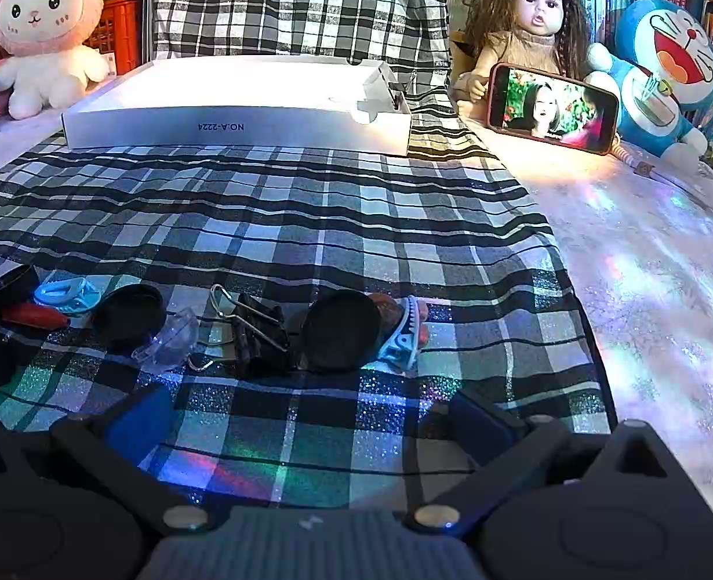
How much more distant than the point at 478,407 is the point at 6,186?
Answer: 14.0 centimetres
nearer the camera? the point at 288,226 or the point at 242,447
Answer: The point at 242,447
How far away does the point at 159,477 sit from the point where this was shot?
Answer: 12.1 centimetres
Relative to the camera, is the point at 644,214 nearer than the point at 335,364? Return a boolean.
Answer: False
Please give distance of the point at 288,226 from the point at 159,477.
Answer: 15.3 centimetres
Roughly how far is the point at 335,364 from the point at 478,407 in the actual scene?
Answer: 6.3 centimetres
